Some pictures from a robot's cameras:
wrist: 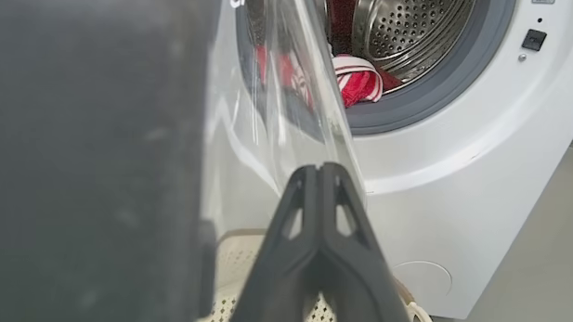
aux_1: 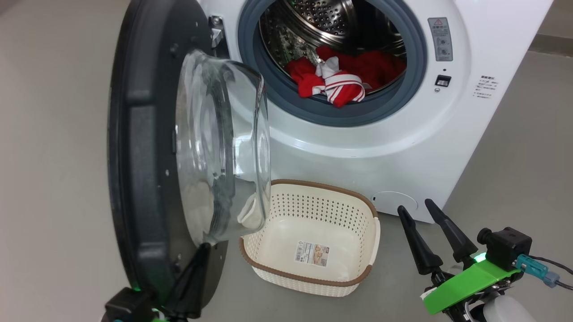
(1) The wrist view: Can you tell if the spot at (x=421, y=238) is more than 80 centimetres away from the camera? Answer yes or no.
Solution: no
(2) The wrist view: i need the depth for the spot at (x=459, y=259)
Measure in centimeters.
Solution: about 59.5 centimetres
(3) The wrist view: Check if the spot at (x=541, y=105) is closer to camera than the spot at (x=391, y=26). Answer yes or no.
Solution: yes
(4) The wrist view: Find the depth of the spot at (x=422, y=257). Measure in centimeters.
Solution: about 59.6 centimetres
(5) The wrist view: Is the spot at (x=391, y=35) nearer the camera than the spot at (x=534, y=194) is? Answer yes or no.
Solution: no
